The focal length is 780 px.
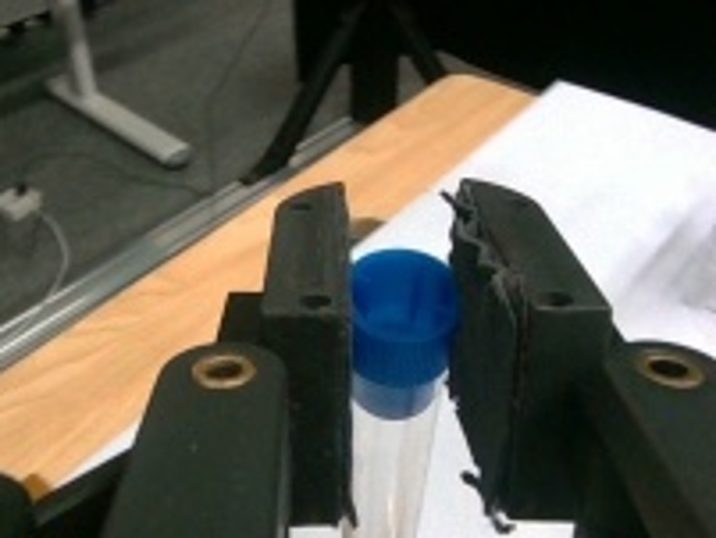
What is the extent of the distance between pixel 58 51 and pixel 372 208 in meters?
1.78

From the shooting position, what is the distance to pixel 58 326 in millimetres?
1279

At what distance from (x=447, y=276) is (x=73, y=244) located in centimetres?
145.2

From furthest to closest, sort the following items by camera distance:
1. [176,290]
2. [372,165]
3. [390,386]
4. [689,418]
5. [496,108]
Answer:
[496,108] > [372,165] > [176,290] > [390,386] > [689,418]

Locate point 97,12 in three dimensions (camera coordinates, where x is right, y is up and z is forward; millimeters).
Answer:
(-776, 765, 2236)

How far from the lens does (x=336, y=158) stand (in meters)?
0.59

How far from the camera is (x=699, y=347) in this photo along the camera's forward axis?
1.382 ft

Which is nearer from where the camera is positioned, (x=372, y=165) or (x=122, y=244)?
(x=372, y=165)

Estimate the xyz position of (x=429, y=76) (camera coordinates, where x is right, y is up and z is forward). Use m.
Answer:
(0.147, 0.403, 1.605)

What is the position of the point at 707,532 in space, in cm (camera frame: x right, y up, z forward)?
(2.4, -1.8, 5.5)

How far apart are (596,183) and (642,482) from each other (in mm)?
495

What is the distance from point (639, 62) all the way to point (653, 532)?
4.104 ft

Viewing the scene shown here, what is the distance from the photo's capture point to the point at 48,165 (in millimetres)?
1632

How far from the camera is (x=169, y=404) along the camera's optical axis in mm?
67

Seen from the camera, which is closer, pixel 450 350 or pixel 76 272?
pixel 450 350

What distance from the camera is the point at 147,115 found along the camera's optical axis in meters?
1.79

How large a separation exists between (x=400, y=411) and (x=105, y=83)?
197.7 cm

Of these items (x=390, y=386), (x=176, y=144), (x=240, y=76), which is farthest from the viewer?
(x=240, y=76)

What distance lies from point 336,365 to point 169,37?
2198 mm

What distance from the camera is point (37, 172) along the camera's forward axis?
1608 mm

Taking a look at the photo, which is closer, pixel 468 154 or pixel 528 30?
pixel 468 154

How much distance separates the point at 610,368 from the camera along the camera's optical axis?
7.4cm

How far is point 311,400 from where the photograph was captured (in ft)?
0.26
